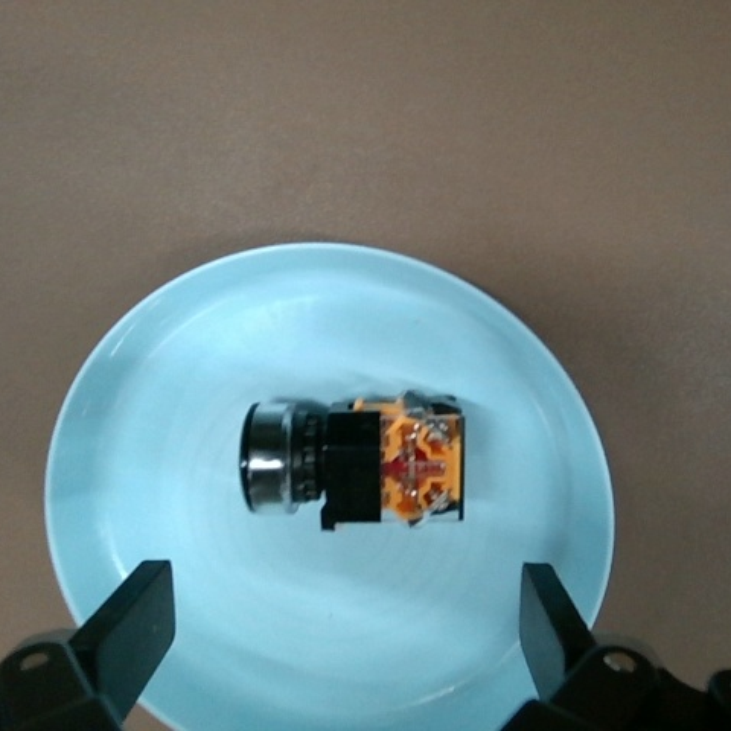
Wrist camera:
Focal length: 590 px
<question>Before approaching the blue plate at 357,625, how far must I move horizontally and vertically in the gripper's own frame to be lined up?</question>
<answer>0.001 m right; 0.033 m down.</answer>
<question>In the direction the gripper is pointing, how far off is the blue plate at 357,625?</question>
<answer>Roughly 0.044 m.</answer>
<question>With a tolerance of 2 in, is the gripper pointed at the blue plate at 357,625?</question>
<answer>Yes.</answer>
